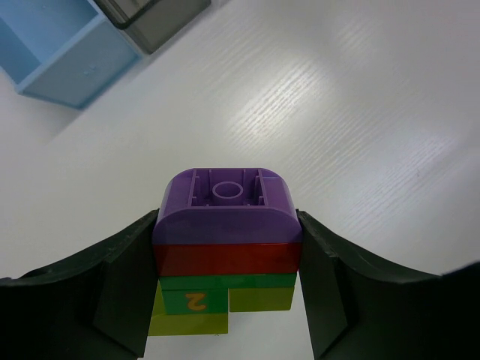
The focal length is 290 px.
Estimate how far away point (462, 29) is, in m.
0.257
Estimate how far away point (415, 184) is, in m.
0.265
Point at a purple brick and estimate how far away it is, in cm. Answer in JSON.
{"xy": [205, 217], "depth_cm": 11.7}
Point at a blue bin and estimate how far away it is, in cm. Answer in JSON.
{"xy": [64, 52], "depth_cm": 18.1}
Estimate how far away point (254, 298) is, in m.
0.137
